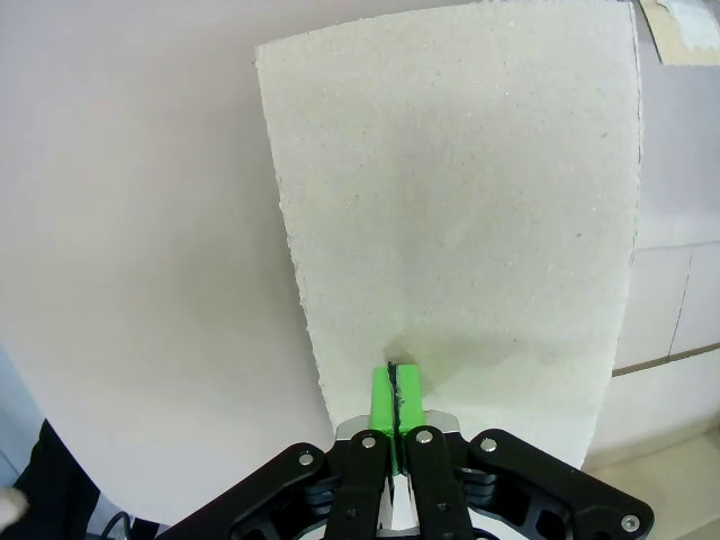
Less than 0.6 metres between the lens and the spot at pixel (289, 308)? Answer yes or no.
yes
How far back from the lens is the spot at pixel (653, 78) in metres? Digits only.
0.167
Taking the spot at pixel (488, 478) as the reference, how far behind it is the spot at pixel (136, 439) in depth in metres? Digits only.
0.238
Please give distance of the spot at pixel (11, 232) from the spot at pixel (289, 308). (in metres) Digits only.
0.247
